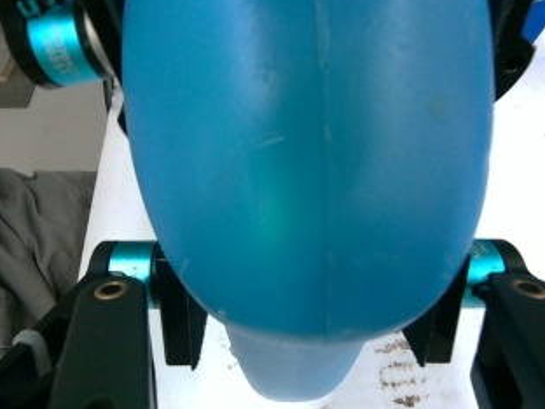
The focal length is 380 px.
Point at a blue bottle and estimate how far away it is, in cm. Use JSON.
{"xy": [310, 95], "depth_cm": 4.4}
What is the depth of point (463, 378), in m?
0.254
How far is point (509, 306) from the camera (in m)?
0.064
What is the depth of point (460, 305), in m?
0.079
